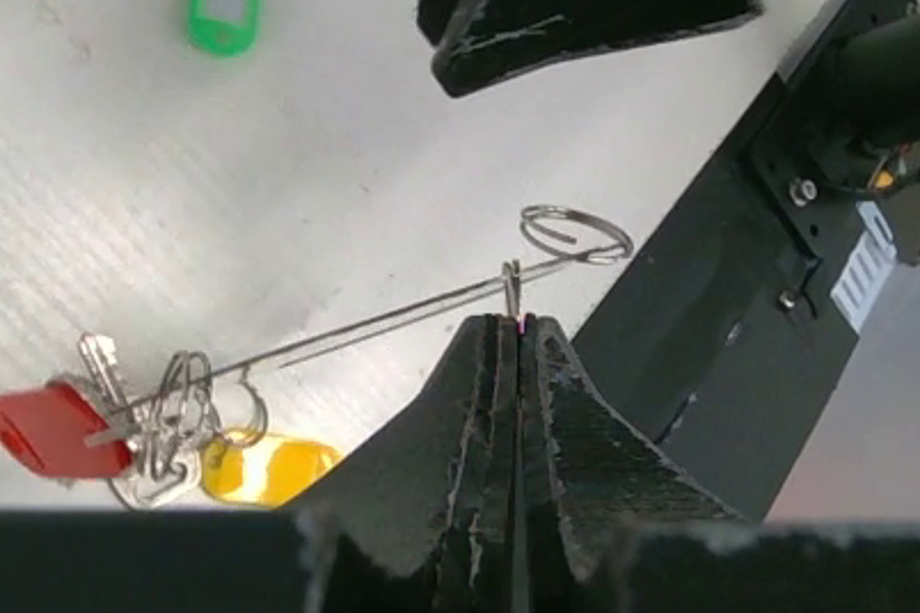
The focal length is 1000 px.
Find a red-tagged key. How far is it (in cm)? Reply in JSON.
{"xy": [51, 431], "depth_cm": 26.4}
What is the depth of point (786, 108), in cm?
48.9
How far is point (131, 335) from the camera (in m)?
0.287
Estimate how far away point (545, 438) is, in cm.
9.4
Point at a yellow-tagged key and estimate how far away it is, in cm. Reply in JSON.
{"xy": [268, 460], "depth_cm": 30.3}
